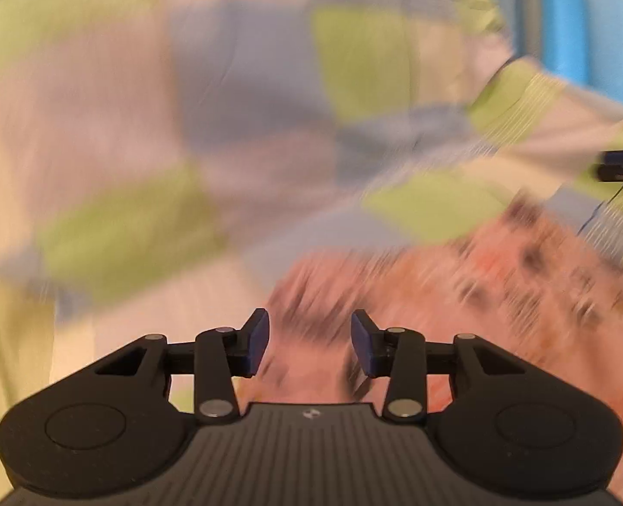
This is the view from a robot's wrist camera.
> Is point (322, 236) at a shallower depth than the pink patterned soft garment located at (468, 291)?
no
> In this picture, how far from the camera is point (440, 262)?
about 288 millimeters
> If you measured straight from the pink patterned soft garment located at (468, 291) to point (410, 265) with a ruler, what would you get?
about 59 millimeters
> Give me the range from the camera to point (110, 148).
about 213 millimeters
> Identify the one closer to the camera: point (90, 344) or point (140, 45).
point (140, 45)
> Now find how far point (205, 314) is from point (110, 148).
about 164 millimeters
